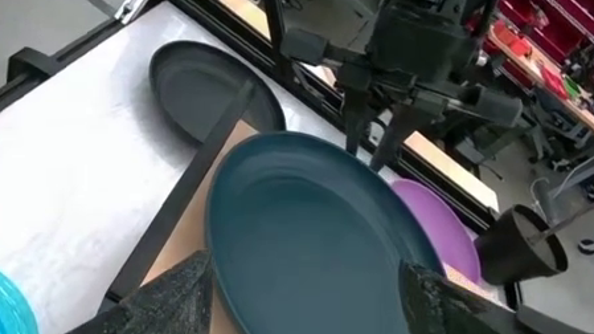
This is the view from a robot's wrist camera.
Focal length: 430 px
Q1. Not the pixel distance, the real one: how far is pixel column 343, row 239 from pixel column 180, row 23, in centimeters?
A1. About 45.6cm apart.

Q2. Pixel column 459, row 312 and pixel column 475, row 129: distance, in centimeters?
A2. About 308.5cm apart.

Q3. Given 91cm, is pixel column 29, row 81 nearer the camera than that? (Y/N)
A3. Y.

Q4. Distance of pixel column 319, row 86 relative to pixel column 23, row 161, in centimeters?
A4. Around 45.6cm, point to point.

